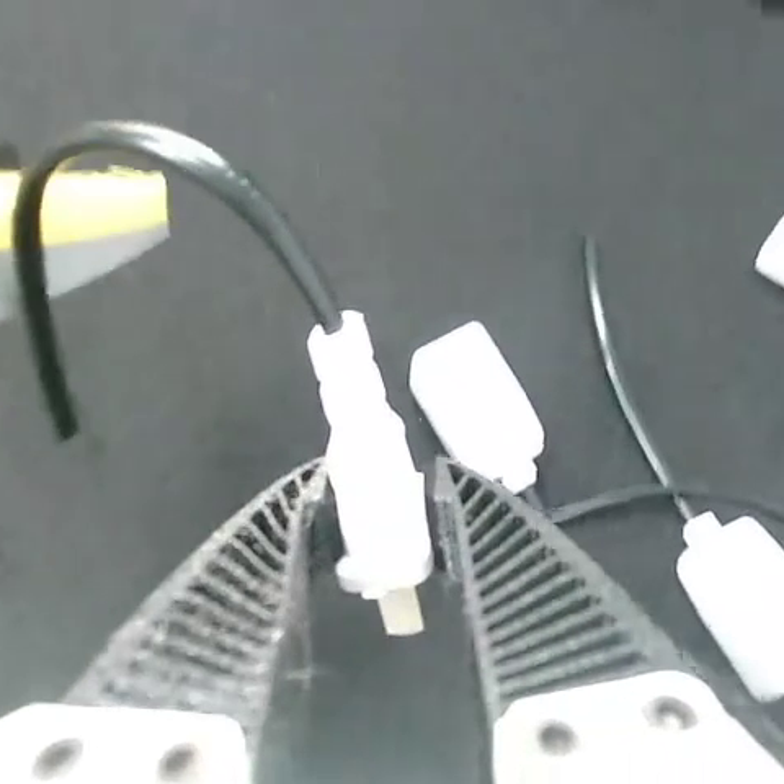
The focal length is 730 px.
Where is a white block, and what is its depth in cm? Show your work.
Pixel: (479, 407)
Edges: (436, 339), (526, 489)
Apparent size = √((526 - 436)² + (489 - 339)²) = 175 px
True size ≈ 6.0 cm
Depth = focal length · true size / apparent size = 730 · 6.0 / 175 = 25.0 cm
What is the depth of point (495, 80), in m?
0.322
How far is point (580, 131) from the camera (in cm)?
31.6
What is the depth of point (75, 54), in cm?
30.3
